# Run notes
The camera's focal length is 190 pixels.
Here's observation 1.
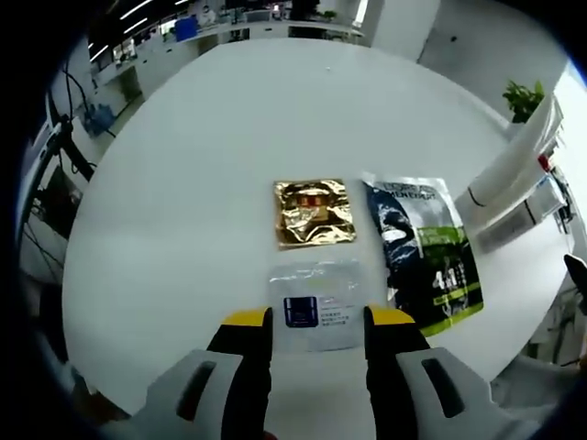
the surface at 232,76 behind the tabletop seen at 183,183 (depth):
12.6 centimeters
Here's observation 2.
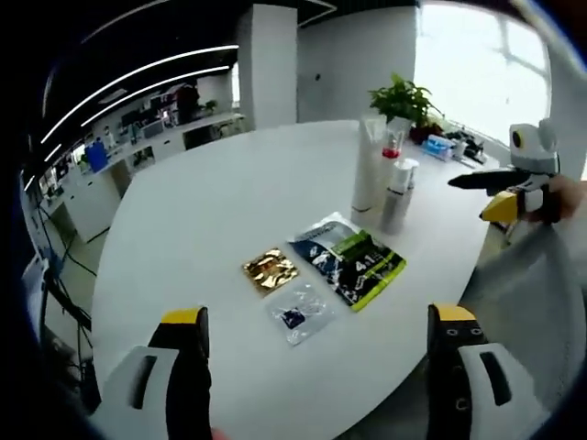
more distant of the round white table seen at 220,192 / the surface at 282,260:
the round white table seen at 220,192
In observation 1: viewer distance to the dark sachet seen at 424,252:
14.8 centimeters
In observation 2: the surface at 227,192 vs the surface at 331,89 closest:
the surface at 227,192
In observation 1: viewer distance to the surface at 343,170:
18.4 centimeters
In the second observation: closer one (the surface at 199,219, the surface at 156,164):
the surface at 199,219
